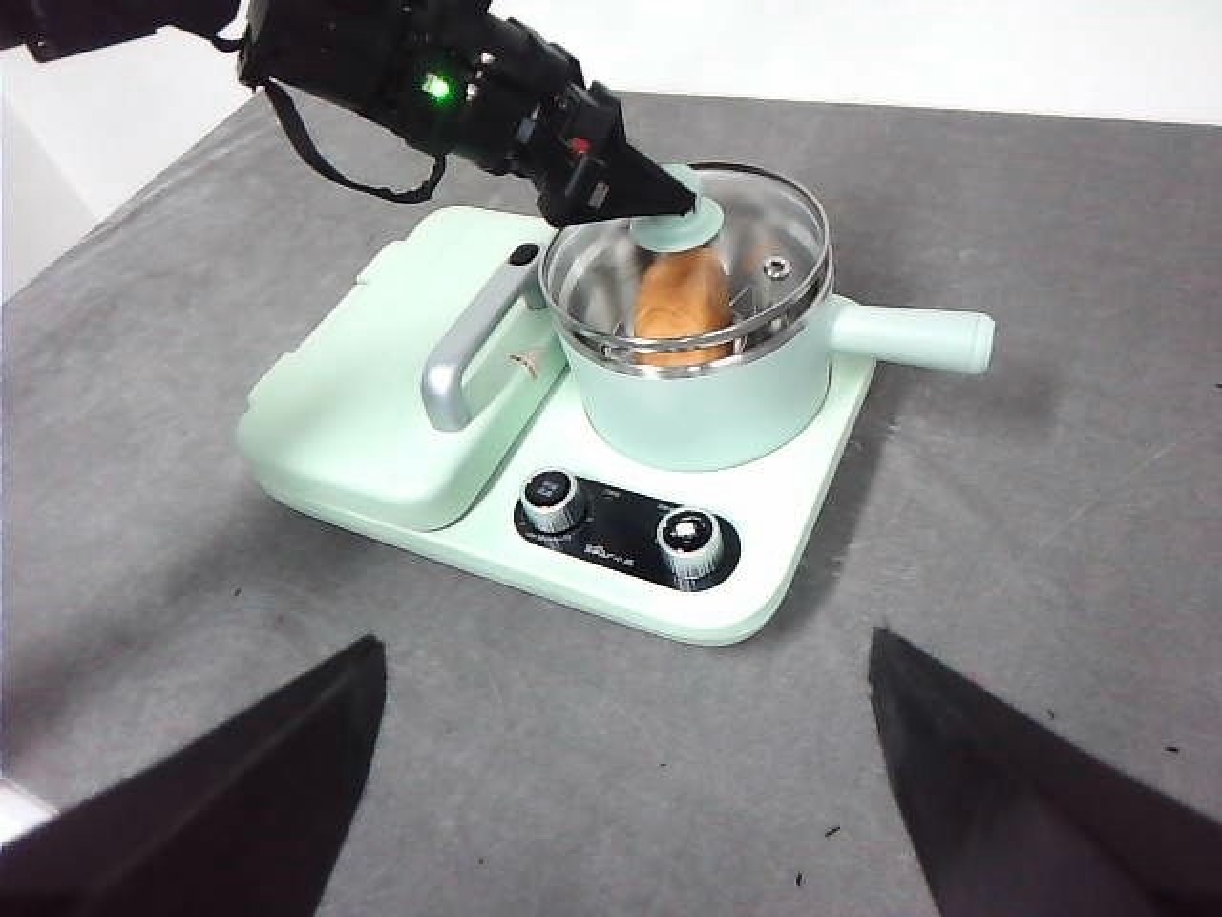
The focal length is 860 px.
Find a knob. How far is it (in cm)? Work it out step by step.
Location: (690, 533)
Edges: (677, 508), (705, 574)
Apparent size = √((705 − 677)² + (574 − 508)²) = 72 px
Real size ≈ 3.8 cm
Distance from the camera = focal length × real size ÷ apparent size = 860 × 3.8 ÷ 72 = 45.4 cm
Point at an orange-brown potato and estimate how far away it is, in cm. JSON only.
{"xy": [684, 287], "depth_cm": 46.3}
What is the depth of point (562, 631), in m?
0.504
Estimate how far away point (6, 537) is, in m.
0.640
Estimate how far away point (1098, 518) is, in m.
0.488
